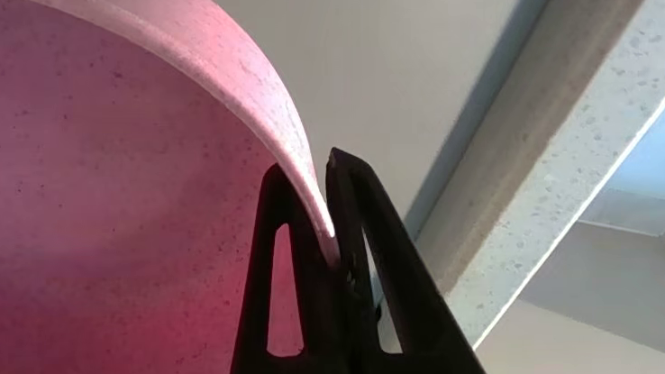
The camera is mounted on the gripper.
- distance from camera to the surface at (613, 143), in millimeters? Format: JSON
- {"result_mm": 272}
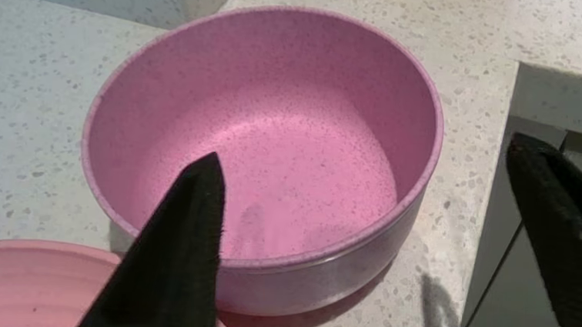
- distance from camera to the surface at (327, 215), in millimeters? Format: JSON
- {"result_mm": 205}
